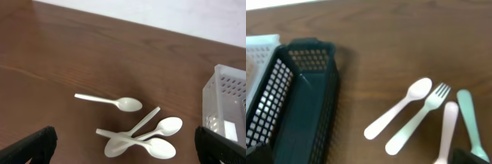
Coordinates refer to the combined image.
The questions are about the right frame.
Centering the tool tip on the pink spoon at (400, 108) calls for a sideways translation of 7.2 cm to the right.
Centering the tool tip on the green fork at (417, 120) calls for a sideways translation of 10.0 cm to the right.
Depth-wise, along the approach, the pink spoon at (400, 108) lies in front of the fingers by 23.4 cm.
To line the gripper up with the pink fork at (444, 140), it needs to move 13.6 cm to the right.
